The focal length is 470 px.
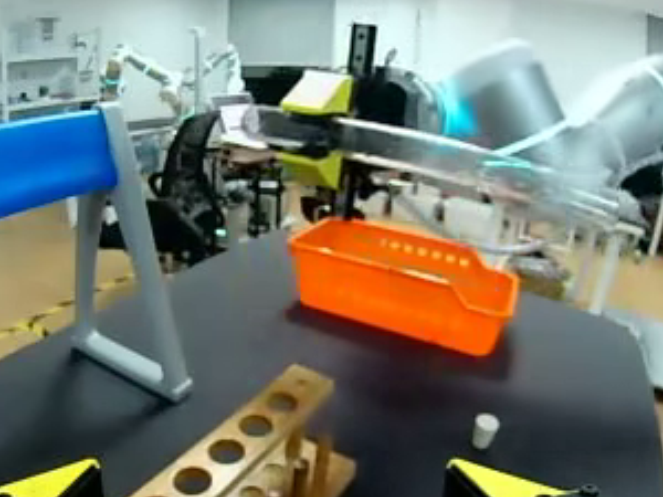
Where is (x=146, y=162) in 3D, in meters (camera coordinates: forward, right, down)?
(5.028, -2.078, -1.025)

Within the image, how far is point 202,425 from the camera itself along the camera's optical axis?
386mm

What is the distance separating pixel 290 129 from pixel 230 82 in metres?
3.352

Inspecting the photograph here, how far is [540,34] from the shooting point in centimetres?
434.9

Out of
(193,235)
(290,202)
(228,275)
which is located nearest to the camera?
(228,275)

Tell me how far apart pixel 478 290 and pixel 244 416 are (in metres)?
0.450

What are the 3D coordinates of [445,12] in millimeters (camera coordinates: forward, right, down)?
(4694, 1329, -2654)

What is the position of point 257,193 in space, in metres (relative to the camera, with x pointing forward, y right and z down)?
(2.874, -0.452, -0.345)

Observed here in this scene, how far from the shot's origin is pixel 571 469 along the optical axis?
0.365 meters

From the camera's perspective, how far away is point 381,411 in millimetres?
433

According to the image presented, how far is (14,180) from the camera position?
27.6 cm

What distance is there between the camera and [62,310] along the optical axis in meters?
2.022

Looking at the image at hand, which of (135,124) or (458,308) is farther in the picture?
(135,124)

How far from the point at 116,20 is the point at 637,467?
222.65 inches

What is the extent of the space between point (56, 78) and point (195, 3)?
231.3 centimetres

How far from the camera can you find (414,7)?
493.7 cm

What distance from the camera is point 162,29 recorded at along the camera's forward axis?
5095mm

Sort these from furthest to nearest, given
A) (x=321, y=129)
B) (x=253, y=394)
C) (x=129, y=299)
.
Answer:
(x=129, y=299)
(x=253, y=394)
(x=321, y=129)

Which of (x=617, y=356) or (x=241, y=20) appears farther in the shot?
(x=241, y=20)

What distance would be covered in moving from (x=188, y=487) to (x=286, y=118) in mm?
216

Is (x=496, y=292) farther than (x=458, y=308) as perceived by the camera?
Yes

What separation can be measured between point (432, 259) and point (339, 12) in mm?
5508

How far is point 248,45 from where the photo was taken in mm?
5984
